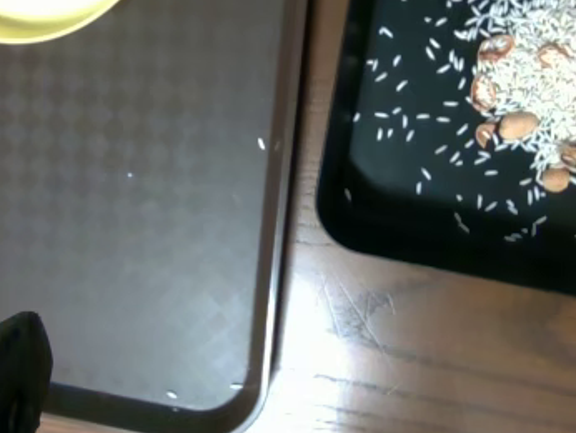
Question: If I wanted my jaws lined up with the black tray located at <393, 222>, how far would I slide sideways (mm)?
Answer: Right by 47mm.

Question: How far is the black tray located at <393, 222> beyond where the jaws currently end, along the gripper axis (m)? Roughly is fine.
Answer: 0.18m.

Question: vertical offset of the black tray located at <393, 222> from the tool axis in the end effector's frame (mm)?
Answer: Down by 81mm.

